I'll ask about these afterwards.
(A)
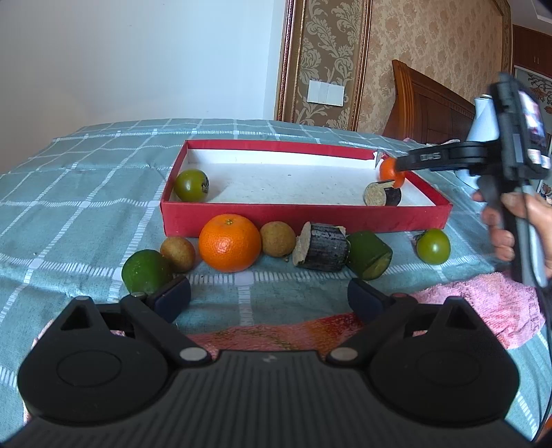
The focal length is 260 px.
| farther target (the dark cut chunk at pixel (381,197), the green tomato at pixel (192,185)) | dark cut chunk |
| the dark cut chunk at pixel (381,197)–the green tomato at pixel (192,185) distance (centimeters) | 20.5 |
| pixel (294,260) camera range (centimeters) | 19.0 |
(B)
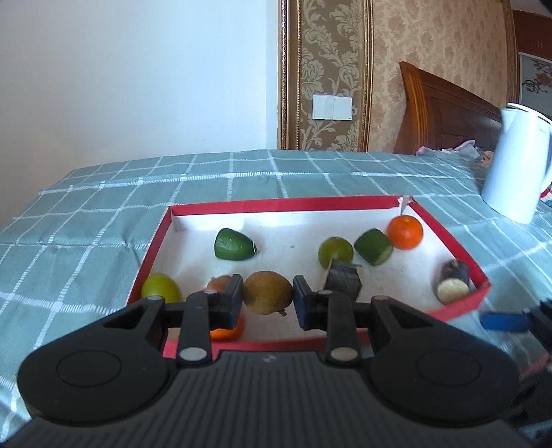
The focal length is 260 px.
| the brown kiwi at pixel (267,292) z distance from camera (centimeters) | 13.4 |
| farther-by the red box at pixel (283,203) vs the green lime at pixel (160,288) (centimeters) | 13.2 |
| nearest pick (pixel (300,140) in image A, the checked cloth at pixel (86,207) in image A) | checked cloth at pixel (86,207) in image A |
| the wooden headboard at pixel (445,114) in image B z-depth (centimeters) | 103.3 |
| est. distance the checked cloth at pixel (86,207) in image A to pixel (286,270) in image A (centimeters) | 22.3 |
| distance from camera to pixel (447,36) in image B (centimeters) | 93.8 |
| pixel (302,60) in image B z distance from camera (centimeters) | 73.0 |
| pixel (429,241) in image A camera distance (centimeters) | 20.0 |
